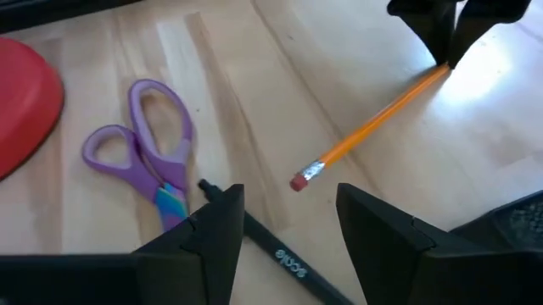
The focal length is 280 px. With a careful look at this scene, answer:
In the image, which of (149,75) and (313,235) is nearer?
(313,235)

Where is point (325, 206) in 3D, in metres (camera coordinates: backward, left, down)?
(-0.163, -0.033, 0.031)

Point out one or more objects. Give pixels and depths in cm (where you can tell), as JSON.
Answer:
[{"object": "eraser", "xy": [299, 182]}, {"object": "orange pencil", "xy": [372, 127], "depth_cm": 18.9}, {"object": "black pen", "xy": [284, 259], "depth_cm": 14.2}]

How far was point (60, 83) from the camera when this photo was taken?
215 millimetres

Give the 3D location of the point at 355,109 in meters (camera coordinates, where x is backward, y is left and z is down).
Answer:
(-0.199, -0.061, -0.031)

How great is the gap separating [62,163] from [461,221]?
25.2cm

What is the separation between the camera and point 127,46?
0.790 feet

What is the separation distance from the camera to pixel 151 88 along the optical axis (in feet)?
0.70

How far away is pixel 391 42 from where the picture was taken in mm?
234

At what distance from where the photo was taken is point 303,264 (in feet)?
0.46

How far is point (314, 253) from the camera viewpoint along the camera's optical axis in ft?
0.49

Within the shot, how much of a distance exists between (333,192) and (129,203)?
12.4 centimetres

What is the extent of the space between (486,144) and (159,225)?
8.44 inches

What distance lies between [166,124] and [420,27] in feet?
0.62

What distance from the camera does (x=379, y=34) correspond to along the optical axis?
0.24 meters

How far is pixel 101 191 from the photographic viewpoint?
17.2cm

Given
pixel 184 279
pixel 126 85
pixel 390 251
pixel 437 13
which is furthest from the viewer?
pixel 126 85

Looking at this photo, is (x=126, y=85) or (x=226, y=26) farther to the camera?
(x=226, y=26)
